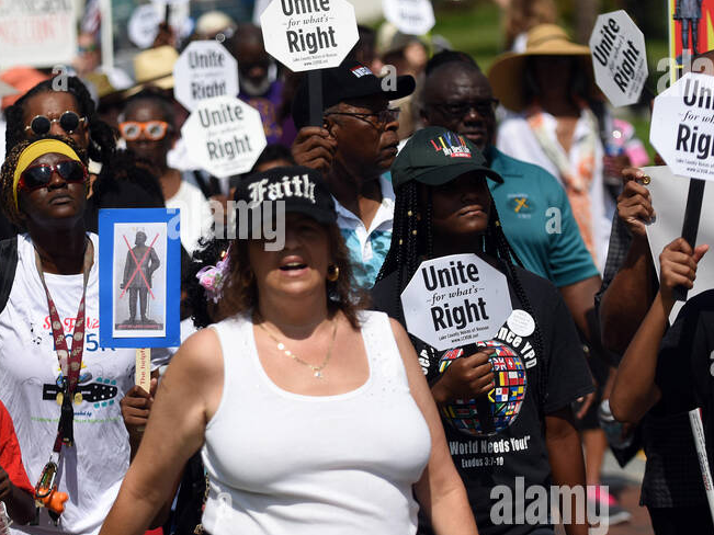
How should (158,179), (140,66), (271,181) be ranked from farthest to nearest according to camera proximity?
(140,66), (158,179), (271,181)

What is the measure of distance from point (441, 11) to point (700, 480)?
56223 millimetres

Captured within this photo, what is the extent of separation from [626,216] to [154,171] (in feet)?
9.23

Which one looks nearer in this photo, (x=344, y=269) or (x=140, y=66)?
(x=344, y=269)

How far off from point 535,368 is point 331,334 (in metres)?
0.84

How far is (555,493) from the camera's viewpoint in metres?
4.69

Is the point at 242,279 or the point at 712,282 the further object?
the point at 712,282

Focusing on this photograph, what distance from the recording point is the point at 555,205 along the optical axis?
5.84m

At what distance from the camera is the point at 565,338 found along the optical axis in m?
4.72

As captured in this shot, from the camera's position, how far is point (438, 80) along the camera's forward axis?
6091mm

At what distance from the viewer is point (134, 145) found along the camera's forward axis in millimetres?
6950

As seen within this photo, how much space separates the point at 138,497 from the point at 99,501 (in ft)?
3.12

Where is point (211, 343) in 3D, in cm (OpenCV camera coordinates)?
(-34, 18, 389)

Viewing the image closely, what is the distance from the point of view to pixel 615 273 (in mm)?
5076

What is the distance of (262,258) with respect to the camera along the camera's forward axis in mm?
3977

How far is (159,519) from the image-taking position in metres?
4.42

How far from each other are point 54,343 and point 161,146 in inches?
89.9

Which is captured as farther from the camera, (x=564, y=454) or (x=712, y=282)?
(x=712, y=282)

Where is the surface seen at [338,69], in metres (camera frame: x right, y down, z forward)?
(-0.06, -0.67, 5.64)

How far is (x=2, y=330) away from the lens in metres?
4.89

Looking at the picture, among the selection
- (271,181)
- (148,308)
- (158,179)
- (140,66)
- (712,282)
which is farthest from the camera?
(140,66)

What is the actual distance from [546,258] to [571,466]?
124 centimetres

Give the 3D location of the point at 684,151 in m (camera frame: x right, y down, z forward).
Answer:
(0.90, -0.32, 4.66)
